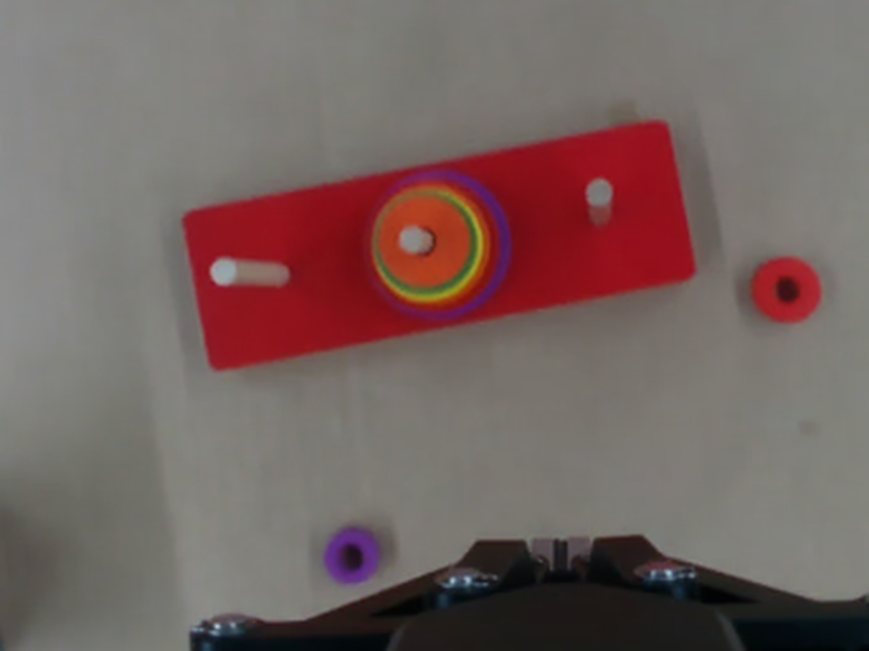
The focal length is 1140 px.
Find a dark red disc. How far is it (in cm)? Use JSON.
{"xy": [789, 290], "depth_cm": 42.1}
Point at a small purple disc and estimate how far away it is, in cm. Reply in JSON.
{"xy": [353, 548], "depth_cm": 42.5}
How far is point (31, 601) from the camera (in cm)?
42.7
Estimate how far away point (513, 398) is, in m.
0.426
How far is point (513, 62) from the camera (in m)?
0.428
